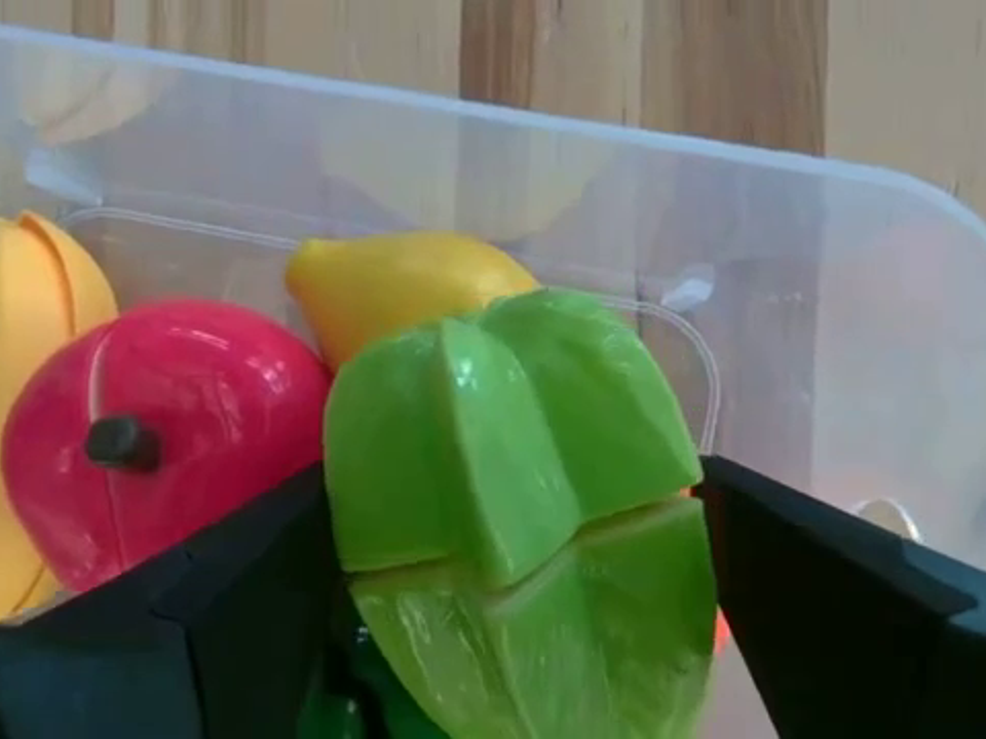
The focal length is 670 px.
Query: Measuring how far the yellow lemon is from the red fruit at (153,440), with the tape's end hooked on the yellow lemon, which way does the tape run across the photo: right or left?
Result: left
Query: To tow the red fruit at (153,440) closer to the centre of the photo, which side of it should the rope be tied to, left or right?
Result: right
Query: Going from the top of the image toward the bottom, which do you get to later: the red fruit at (153,440) or the yellow lemon?
Result: the red fruit
